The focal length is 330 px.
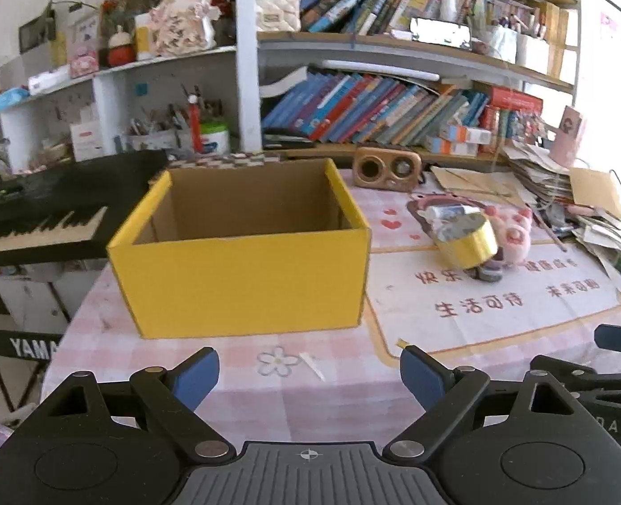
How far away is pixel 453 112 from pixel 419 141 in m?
0.135

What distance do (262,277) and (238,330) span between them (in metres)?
0.072

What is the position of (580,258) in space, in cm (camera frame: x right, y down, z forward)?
(49.4, 0.3, 46.2)

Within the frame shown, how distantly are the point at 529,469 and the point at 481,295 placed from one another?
38.6 centimetres

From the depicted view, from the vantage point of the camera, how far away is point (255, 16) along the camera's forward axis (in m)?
0.577

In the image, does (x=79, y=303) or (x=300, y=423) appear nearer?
(x=300, y=423)

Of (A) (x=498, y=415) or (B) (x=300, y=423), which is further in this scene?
(B) (x=300, y=423)

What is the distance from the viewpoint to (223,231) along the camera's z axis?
1.615ft

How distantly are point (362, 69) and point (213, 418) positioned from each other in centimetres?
77.1

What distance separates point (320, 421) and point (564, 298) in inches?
14.87

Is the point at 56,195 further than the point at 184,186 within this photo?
Yes

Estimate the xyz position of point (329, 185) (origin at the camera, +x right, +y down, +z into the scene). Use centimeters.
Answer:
(2.7, -9.4, 45.7)

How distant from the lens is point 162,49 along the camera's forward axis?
582mm

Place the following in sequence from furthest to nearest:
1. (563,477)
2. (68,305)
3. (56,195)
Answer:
(68,305)
(56,195)
(563,477)

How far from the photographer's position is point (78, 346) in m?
0.302

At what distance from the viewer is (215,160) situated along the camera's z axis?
0.689 m

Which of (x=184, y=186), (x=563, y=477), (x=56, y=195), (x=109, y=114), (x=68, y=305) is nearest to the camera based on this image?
(x=563, y=477)

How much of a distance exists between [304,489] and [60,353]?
382 millimetres

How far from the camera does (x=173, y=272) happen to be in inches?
10.98

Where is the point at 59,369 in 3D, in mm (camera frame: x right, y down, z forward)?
(-277, 123, 273)

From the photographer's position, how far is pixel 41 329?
0.999 meters

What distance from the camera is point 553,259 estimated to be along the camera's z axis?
1.510 ft

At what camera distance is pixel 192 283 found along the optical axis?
0.943 feet
